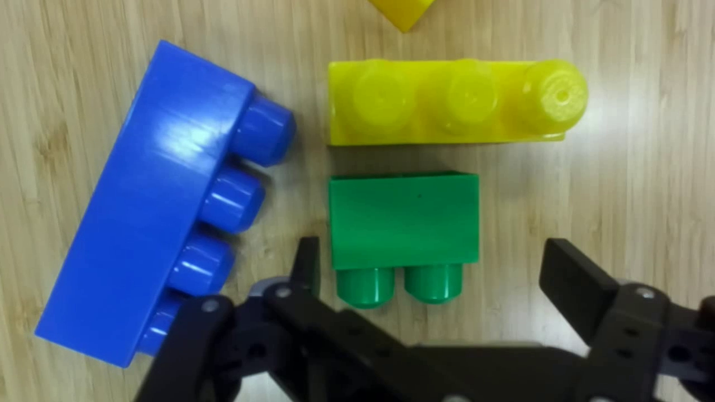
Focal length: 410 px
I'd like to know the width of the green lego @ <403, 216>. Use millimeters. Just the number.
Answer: 60
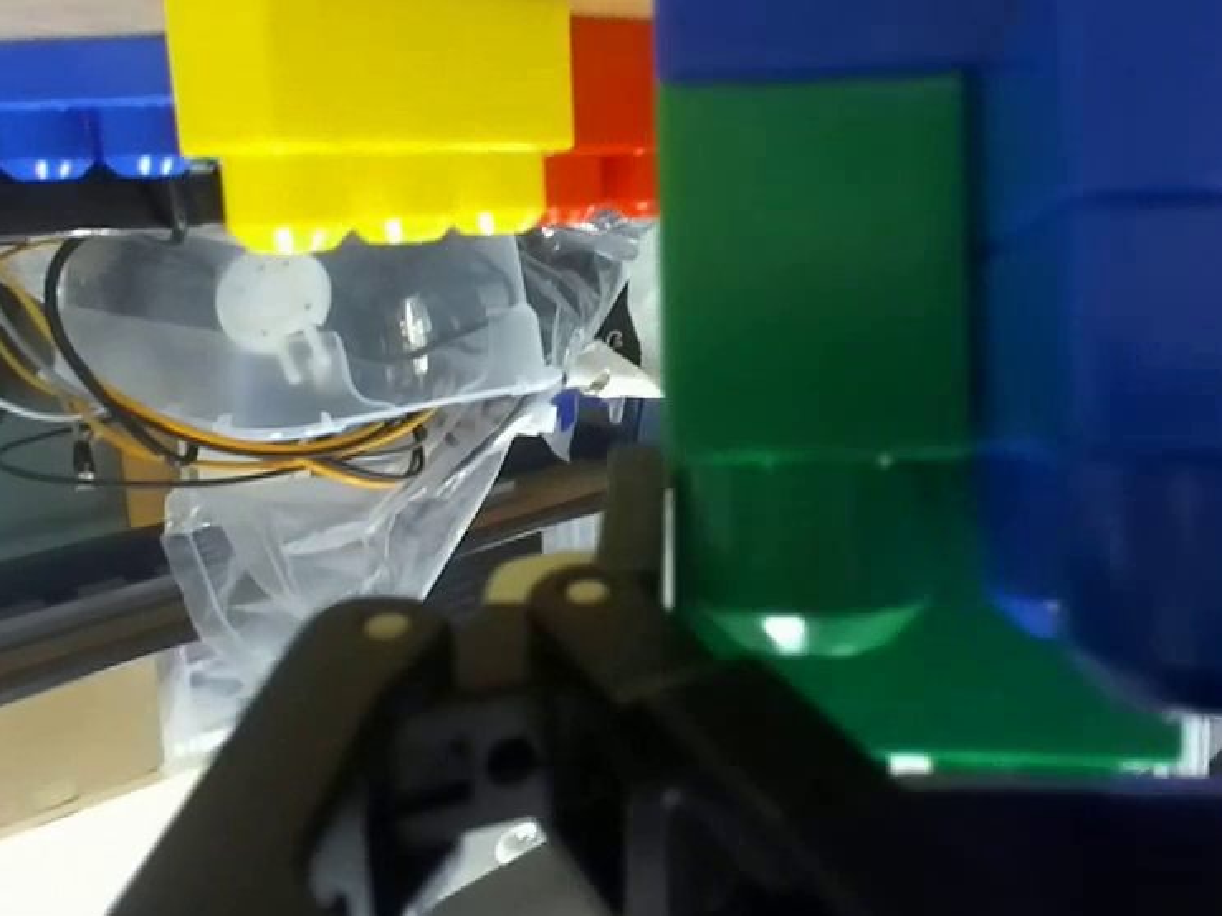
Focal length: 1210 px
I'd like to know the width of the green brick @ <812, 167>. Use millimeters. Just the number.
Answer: 33
